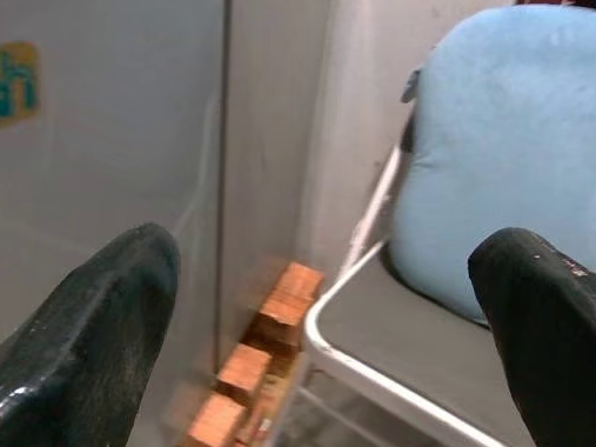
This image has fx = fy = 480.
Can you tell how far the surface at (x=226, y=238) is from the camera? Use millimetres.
Around 654 millimetres.

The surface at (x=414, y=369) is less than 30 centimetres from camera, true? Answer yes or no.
No

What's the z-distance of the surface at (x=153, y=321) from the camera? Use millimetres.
It's about 86 millimetres away.

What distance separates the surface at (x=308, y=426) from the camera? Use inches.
The depth is 37.5 inches.

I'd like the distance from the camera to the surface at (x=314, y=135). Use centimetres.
Close to 93.9 centimetres.

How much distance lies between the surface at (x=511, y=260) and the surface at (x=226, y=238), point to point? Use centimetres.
Straight line: 58.2 centimetres.

